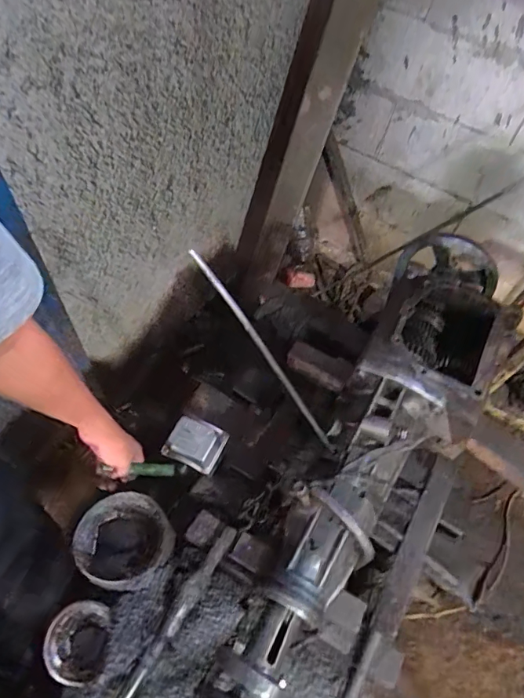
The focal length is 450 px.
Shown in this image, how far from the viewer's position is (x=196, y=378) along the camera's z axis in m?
1.53

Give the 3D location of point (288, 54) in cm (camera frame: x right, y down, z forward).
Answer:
(7.5, -83.8, 126.9)

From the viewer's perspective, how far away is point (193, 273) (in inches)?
58.34

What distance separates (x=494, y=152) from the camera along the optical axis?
119.4 centimetres

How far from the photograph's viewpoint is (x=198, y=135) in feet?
3.73

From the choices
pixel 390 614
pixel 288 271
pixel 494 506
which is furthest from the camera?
pixel 288 271

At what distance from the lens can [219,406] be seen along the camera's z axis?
1226mm

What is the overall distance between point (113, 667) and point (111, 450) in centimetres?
24.9

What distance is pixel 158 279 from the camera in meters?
1.34

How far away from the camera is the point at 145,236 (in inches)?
46.56

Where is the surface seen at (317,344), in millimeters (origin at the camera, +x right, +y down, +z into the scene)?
(102, -8, 826)

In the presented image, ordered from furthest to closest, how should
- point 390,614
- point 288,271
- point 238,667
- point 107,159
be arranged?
point 288,271
point 107,159
point 390,614
point 238,667

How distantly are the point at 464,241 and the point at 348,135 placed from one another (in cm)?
93.3

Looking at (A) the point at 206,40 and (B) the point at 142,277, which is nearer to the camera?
(A) the point at 206,40

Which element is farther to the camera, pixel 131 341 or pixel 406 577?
pixel 131 341

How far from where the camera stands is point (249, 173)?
1.45 meters

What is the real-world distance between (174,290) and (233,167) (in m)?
0.42

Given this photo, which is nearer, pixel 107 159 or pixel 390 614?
pixel 390 614

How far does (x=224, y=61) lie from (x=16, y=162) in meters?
0.58

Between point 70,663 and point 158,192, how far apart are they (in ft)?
3.23

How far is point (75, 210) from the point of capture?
951mm

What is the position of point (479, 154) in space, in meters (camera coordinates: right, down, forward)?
(0.585, -0.524, 1.199)

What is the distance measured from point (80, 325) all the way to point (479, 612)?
1282 mm
